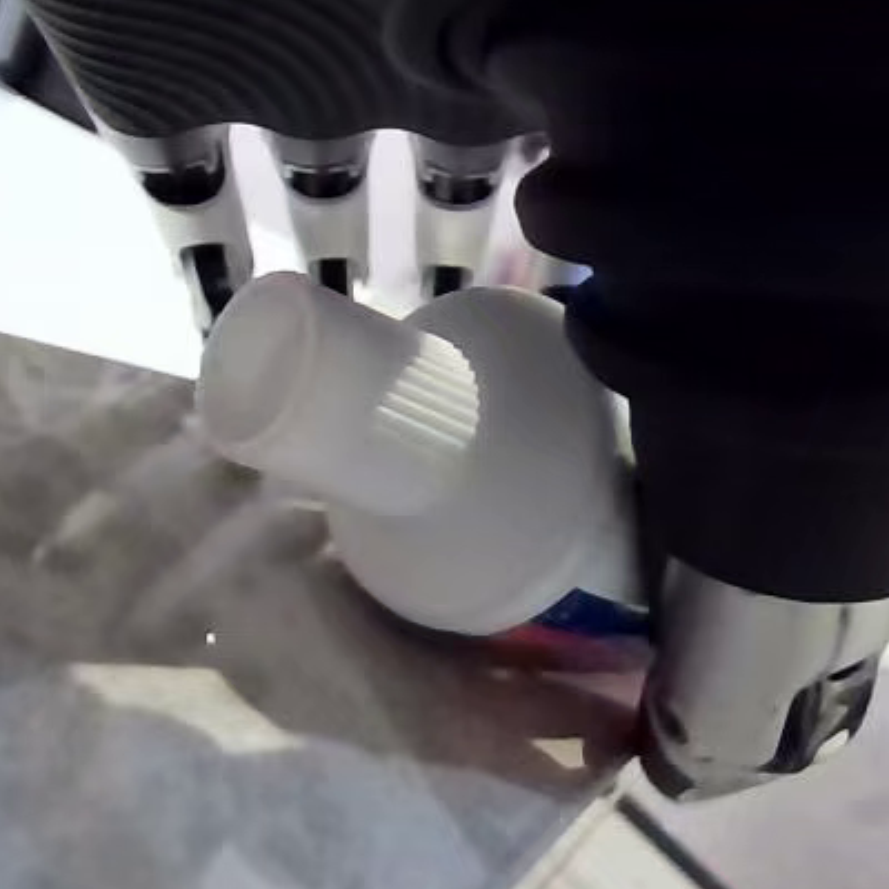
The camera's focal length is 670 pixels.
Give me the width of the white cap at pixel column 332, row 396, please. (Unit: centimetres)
2.0 cm or so.
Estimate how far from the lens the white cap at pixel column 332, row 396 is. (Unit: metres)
The camera is 0.071 m from the white cap at pixel column 332, row 396.
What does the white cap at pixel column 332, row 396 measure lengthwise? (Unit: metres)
I'd guess 0.032 m.
